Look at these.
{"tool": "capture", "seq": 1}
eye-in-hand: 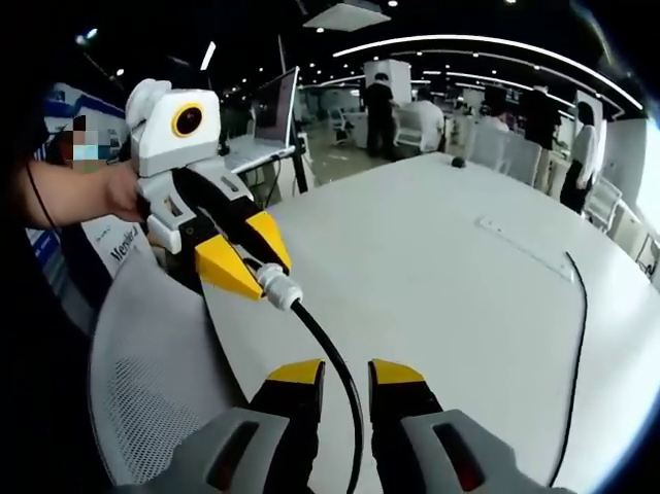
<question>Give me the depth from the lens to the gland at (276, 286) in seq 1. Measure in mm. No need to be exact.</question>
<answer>114</answer>
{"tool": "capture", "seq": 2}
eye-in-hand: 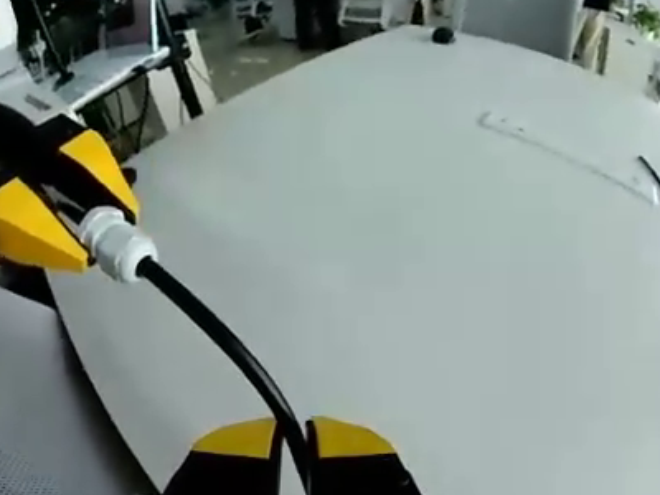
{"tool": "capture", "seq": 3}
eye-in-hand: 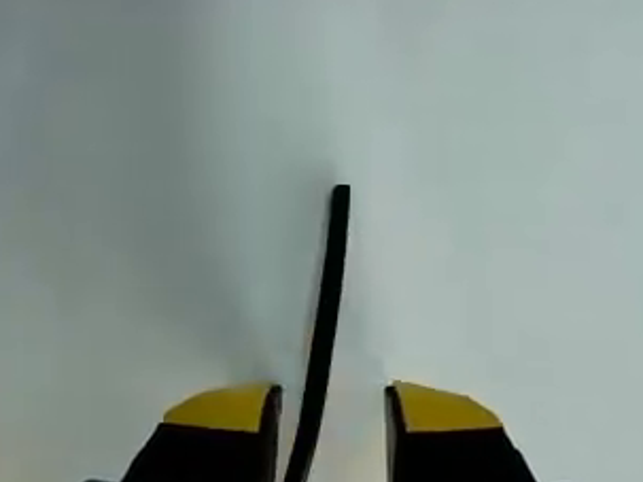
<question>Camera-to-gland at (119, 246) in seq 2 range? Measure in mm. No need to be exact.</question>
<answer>95</answer>
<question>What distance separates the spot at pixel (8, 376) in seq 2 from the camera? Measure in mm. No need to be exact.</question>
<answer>182</answer>
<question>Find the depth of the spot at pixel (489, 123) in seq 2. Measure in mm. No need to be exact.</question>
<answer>461</answer>
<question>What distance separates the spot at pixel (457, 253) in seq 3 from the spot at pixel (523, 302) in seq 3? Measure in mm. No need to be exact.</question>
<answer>31</answer>
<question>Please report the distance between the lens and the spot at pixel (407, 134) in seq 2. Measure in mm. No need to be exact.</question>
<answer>448</answer>
